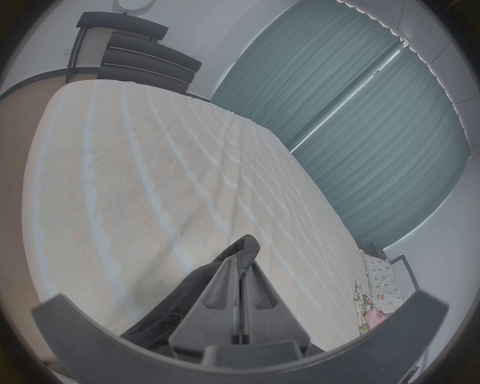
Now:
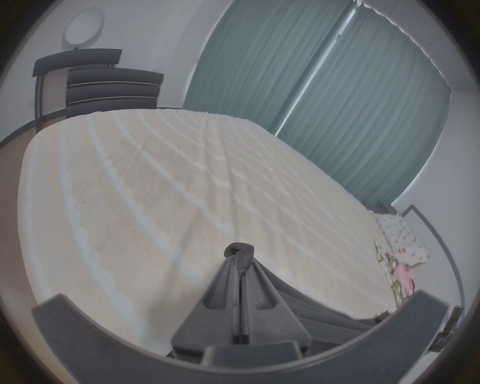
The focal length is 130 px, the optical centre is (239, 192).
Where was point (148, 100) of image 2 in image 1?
[180, 84]
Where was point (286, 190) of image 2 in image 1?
[286, 207]
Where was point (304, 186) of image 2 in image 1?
[304, 208]
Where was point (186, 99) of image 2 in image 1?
[216, 94]
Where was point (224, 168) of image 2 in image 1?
[235, 170]
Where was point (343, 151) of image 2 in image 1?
[350, 185]
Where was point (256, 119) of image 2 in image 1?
[277, 131]
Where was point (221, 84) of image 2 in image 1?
[254, 88]
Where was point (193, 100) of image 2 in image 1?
[221, 96]
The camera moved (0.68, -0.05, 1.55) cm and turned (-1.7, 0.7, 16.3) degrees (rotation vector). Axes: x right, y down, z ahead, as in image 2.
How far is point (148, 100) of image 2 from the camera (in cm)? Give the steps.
Same point in image 1: (180, 84)
Lens distortion: too large to triangulate
Depth ≈ 124.2 cm
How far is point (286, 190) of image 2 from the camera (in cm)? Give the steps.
Same point in image 1: (286, 207)
Lens distortion: small
Without the rotation = (286, 207) rotated by (1.7, -0.7, -16.3) degrees = (286, 190)
Shift in x = 286 - 286 = 0 px, too small to triangulate
Depth ≈ 37.3 cm
